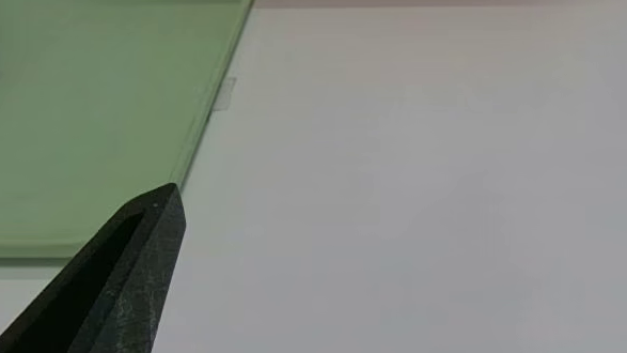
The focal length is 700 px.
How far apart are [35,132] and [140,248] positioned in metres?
0.26

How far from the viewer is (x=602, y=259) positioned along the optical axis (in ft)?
0.80

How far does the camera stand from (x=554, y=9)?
1.325 ft

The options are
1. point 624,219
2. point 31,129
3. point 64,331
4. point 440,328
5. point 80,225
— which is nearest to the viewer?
point 64,331

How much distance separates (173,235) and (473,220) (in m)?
0.17

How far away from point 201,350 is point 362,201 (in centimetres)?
9.1

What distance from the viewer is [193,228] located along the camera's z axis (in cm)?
28.0

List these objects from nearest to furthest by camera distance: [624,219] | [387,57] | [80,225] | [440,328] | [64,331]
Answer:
[64,331] → [440,328] → [624,219] → [80,225] → [387,57]

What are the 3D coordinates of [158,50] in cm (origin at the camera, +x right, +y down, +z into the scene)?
(-8.3, -6.7, 39.4)

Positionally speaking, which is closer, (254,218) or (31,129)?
(254,218)

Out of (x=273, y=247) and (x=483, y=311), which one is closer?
(x=483, y=311)

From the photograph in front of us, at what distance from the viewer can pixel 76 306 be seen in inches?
3.63

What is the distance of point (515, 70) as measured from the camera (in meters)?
0.35

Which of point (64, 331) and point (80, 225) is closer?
point (64, 331)

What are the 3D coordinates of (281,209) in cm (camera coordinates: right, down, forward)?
(-1.2, 1.4, 28.3)

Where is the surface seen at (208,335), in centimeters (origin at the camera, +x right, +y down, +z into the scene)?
(-3.5, 5.4, 23.5)

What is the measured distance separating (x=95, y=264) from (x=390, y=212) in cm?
18.7

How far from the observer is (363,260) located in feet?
0.84

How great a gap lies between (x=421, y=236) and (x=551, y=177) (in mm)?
66

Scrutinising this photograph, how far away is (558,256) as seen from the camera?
247 mm

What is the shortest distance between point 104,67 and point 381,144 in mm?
163

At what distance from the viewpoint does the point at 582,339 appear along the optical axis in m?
0.22

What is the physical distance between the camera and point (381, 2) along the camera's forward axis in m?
0.43
